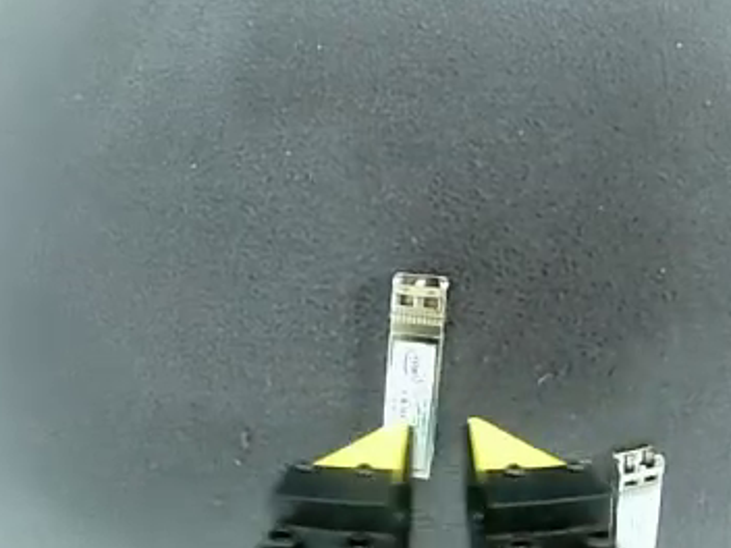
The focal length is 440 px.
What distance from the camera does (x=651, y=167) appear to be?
0.338 ft

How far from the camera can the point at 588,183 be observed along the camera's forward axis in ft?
0.35

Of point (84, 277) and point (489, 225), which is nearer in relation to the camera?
point (489, 225)

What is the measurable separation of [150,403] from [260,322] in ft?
0.18

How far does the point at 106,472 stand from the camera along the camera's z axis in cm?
14.0

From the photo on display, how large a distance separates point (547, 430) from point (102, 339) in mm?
152

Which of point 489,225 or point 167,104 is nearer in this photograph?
point 489,225

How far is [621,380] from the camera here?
104 millimetres

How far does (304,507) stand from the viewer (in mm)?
76

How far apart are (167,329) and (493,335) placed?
0.10 m

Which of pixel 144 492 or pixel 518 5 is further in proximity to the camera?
pixel 144 492

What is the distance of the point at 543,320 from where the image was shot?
0.11 metres

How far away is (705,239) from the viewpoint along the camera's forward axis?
99 millimetres

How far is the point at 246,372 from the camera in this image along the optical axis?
12.7 centimetres

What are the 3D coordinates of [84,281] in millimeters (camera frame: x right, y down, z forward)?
(-109, 4, 143)

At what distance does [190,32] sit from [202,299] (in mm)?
98

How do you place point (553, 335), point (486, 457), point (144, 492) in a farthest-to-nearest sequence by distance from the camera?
point (144, 492) > point (553, 335) > point (486, 457)

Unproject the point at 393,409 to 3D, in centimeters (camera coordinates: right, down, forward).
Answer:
(0.7, 3.6, 11.2)

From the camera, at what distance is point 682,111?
0.10 metres

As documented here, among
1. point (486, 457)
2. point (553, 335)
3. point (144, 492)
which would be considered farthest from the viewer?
point (144, 492)

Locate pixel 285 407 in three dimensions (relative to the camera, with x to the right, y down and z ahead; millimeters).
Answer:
(-24, 39, 124)

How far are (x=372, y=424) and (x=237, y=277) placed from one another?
58 millimetres

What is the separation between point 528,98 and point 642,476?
116mm
